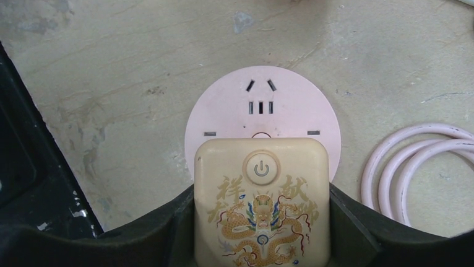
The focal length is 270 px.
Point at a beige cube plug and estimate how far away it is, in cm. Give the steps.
Pixel: (262, 176)
Edge pixels: (196, 207), (329, 206)
Span in pixels = sqrt((329 - 196)^2 + (207 - 206)^2) = 133 px
True span: about 5.5 cm
Distance from the camera = focal length * true span / span in pixels = 270 * 5.5 / 133 = 11.2 cm
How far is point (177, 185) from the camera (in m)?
0.204
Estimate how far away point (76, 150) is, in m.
0.214
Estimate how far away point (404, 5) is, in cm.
19.8
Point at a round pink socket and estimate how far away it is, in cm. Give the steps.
Pixel: (262, 103)
Edge pixels: (188, 121), (338, 124)
Span in pixels = sqrt((338 - 188)^2 + (124 - 121)^2) = 150 px
True span: about 10.0 cm
Distance from the camera = focal length * true span / span in pixels = 270 * 10.0 / 150 = 18.0 cm
